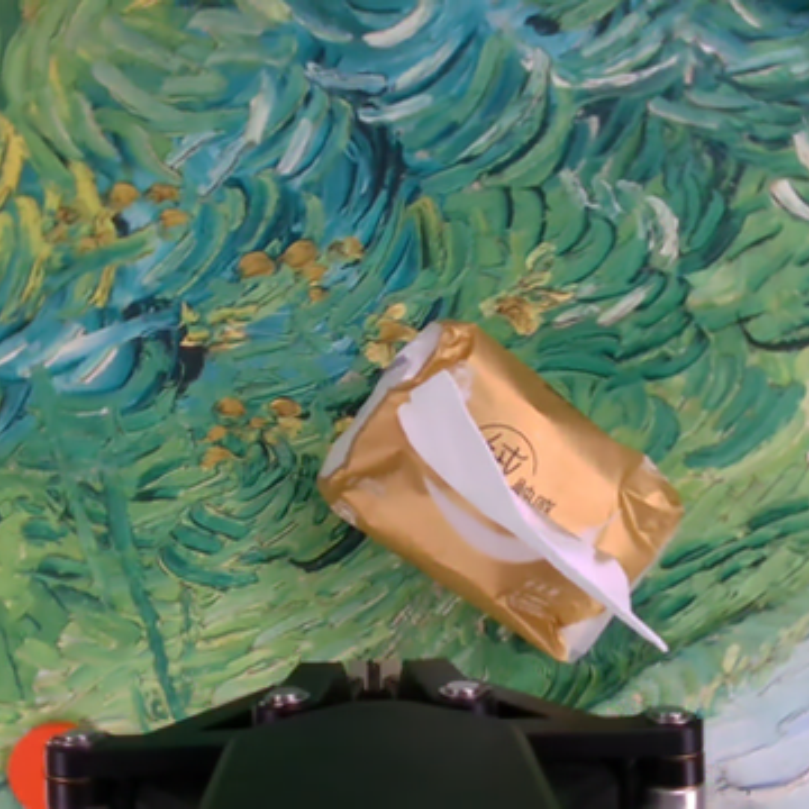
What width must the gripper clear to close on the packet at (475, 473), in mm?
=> 89
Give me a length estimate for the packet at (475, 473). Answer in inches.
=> 5.0
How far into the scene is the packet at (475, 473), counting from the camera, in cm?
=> 36.0
